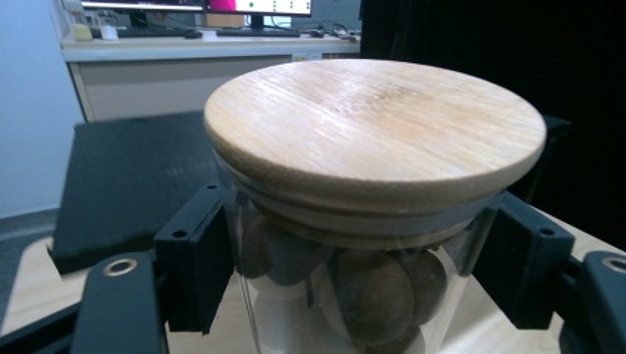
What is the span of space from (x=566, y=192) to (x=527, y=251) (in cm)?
146.9

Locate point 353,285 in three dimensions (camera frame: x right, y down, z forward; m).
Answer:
(0.008, 0.021, 0.063)

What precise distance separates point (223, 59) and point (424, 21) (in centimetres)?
97.5

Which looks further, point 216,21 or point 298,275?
point 216,21

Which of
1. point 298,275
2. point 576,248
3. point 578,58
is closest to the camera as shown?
point 298,275

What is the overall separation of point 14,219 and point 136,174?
63.40 inches

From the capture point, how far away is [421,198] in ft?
0.16

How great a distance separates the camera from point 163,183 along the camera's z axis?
21.4 cm

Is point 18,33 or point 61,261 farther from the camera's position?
point 18,33

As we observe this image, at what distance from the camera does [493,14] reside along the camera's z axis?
129.0 cm

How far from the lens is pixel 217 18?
1822mm

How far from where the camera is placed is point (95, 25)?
1.35 metres

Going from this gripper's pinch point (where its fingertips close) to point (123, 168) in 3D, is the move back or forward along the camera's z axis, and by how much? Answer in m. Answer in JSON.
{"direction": "forward", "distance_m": 0.115}

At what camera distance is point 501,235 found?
79 millimetres

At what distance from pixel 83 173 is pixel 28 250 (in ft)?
1.25

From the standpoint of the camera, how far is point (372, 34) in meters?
1.53

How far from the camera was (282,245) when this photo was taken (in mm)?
63

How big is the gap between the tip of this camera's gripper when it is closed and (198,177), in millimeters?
139

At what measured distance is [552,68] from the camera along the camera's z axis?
1160 millimetres

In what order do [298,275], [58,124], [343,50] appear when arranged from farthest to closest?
[343,50] → [58,124] → [298,275]

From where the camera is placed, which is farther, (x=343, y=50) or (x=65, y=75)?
(x=343, y=50)

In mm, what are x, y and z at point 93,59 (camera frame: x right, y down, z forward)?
(-880, -472, 1274)

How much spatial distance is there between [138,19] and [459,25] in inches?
60.55

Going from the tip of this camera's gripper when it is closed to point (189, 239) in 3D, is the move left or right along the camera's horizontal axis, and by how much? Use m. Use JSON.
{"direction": "left", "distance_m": 0.036}

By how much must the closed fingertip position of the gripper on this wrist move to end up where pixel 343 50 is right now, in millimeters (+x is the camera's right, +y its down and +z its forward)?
(160, -720, 1688)

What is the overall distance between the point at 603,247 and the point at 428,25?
1.32 metres

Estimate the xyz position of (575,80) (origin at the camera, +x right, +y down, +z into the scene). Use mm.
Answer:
(910, -338, 1105)
